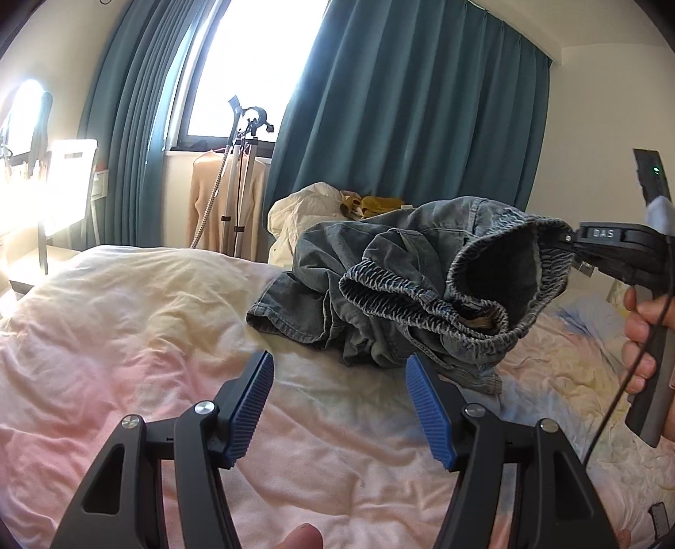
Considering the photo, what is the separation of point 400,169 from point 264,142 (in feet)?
2.51

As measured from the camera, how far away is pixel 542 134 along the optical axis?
137.7 cm

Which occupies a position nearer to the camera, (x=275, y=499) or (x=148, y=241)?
(x=275, y=499)

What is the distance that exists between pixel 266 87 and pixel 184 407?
1.63m

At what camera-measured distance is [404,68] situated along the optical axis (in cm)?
114.9

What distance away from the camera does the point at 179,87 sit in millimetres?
1069

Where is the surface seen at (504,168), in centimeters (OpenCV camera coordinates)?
(112.8, -73.2, 149.6)

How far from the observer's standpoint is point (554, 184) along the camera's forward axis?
133.5 centimetres

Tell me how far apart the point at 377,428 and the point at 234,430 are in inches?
9.92

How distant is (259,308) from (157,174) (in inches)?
53.58

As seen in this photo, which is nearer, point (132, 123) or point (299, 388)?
point (299, 388)

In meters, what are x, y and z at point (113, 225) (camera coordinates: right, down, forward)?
(-1.322, -0.311, 1.180)

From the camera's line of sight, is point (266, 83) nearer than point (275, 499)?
No

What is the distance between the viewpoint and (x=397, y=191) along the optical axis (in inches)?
57.27

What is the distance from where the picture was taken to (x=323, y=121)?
1.24m

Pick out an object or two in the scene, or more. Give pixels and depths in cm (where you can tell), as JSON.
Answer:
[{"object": "shorts", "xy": [382, 285]}, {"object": "bed", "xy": [116, 338], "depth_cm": 25.3}]

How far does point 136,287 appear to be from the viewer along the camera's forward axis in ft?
1.11

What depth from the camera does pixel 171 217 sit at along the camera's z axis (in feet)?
4.39
